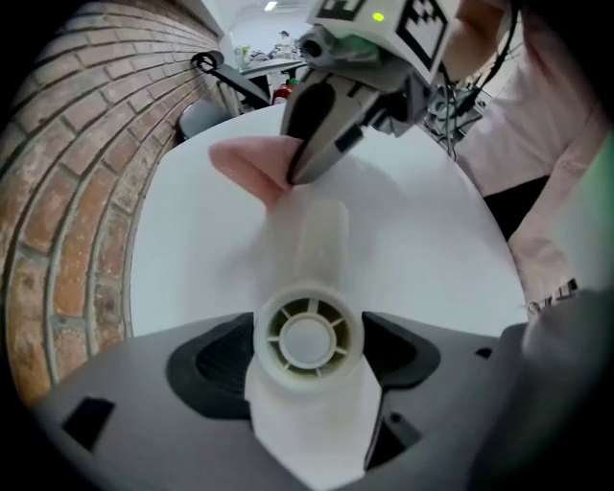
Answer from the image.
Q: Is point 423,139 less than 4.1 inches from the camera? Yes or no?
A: No
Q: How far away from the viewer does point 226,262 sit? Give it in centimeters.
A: About 13.8 centimeters
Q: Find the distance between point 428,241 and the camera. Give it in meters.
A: About 0.132 meters
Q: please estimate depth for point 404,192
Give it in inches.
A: About 6.1 inches
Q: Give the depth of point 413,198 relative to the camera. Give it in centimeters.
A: About 15.0 centimeters
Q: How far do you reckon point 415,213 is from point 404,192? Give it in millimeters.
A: About 31 millimeters
